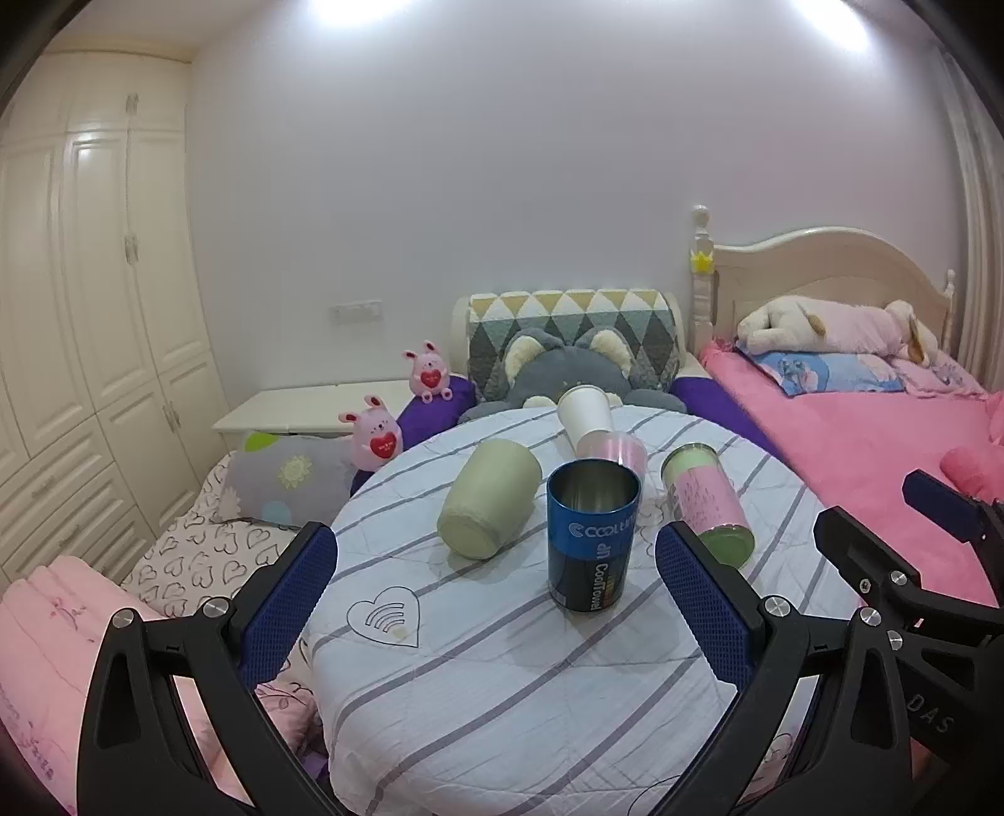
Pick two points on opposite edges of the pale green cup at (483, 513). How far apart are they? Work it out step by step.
Physical size: about 12.2 cm
Edges: (459, 555), (522, 445)
Apparent size = sqrt((522 - 459)^2 + (555 - 445)^2) = 127 px
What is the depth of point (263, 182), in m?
1.192
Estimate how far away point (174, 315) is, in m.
1.340
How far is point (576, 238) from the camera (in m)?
1.180
